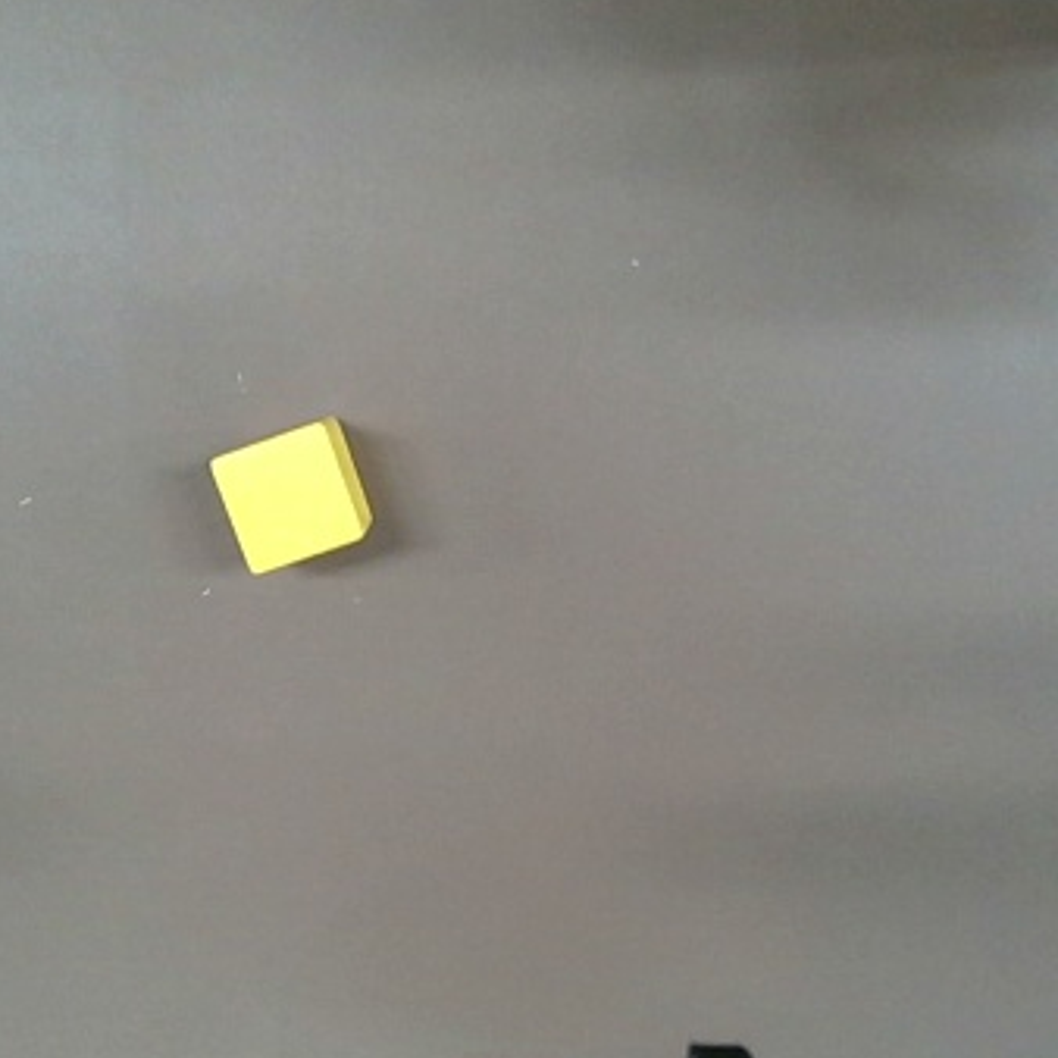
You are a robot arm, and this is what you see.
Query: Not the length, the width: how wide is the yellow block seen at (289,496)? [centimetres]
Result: Approximately 5.4 centimetres.
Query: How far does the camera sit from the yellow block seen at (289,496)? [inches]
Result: Approximately 18.8 inches.
